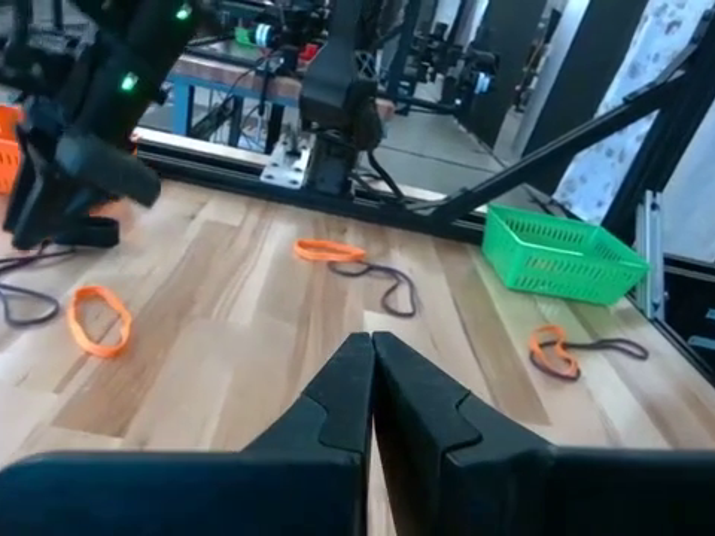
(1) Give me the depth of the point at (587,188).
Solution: 134.2 in or so.
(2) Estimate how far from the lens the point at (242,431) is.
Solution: Around 10.5 in.
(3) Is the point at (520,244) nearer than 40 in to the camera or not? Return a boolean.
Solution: True
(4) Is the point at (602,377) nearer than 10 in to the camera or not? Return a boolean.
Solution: False
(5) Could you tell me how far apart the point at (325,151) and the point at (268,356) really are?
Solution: Around 12.1 in, point to point.
